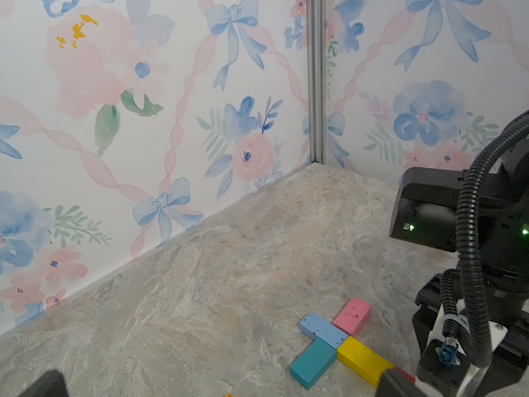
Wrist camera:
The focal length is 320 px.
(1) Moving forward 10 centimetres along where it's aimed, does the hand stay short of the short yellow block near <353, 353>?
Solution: yep
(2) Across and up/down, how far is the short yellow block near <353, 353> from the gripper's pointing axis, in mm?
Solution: 164 millimetres to the right / 259 millimetres down
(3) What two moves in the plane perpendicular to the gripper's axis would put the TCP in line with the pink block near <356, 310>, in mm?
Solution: 189 millimetres to the right / 253 millimetres down
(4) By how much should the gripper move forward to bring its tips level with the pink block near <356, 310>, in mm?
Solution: 281 millimetres
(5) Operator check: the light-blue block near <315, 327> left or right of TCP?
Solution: right
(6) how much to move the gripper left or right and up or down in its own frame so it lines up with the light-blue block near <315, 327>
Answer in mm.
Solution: 127 millimetres to the right / 263 millimetres down
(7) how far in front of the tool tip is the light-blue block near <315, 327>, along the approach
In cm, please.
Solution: 26.3 centimetres
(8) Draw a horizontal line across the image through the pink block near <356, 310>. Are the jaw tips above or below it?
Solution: below
